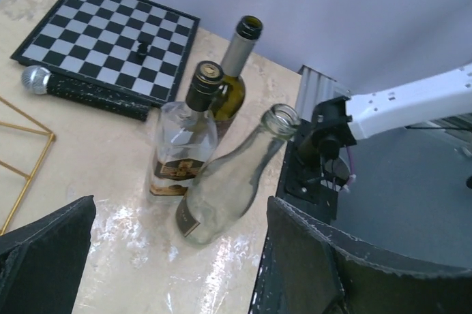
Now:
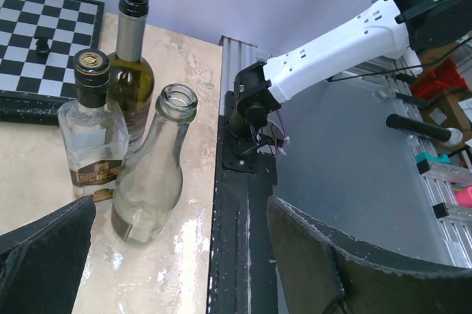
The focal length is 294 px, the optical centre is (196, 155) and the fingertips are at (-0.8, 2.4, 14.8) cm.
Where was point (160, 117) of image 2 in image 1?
[262, 131]
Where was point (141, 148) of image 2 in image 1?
[229, 155]
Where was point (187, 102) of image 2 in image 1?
[290, 122]
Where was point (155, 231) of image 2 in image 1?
[216, 235]
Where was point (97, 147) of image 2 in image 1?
[184, 146]
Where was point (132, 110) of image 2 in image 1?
[219, 120]
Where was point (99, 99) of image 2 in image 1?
[203, 105]
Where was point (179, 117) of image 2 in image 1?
[280, 134]
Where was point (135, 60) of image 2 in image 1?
[234, 76]
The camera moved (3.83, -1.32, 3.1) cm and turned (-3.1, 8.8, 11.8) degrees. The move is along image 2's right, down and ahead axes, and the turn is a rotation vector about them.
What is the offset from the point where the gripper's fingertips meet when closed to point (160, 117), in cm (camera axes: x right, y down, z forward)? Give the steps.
In image 1: (262, 131)
Lens distortion: small
With the camera's turn undone = (262, 131) rotated by (3.1, -8.8, -11.8) degrees = (209, 107)
Parallax in x = 209 - 160 = 49 px
Pixels from centre = 209 - 196 = 13 px
Depth = (focal length * move right - pixels from centre * move ahead) / parallax = (294 * 3.83 - 13 * 3.1) / 49 = (1126.02 - 40.3) / 49 = 1085.72 / 49 = 22.2 cm
Right of the camera = (x - centre x) * depth / focal length = (160 - 196) * 22.2 / 294 = -2.7 cm
Down from the camera = (y - centre y) * depth / focal length = (117 - 155) * 22.2 / 294 = -2.9 cm
From the fingertips = (right, down, depth) - fingertips = (-2.7, -2.9, 22.2) - (-0.8, 2.4, 14.8) = (-1.9, -5.3, 7.4) cm
Would closing now pinch that exact spot? no
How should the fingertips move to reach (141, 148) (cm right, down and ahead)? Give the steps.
In image 1: (229, 155)
Lens distortion: small
With the camera's turn undone = (229, 155) rotated by (3.1, -8.8, -11.8) degrees = (182, 137)
Parallax in x = 182 - 141 = 41 px
Pixels from centre = 182 - 196 = -14 px
Depth = (focal length * move right - pixels from centre * move ahead) / parallax = (294 * 3.83 - (-14) * 3.1) / 41 = (1126.02 - (-43.4)) / 41 = 1169.42 / 41 = 28.5 cm
Right of the camera = (x - centre x) * depth / focal length = (141 - 196) * 28.5 / 294 = -5.3 cm
Down from the camera = (y - centre y) * depth / focal length = (148 - 155) * 28.5 / 294 = -0.7 cm
From the fingertips = (right, down, depth) - fingertips = (-5.3, -0.7, 28.5) - (-0.8, 2.4, 14.8) = (-4.5, -3.1, 13.7) cm
Would closing now pinch that exact spot? no
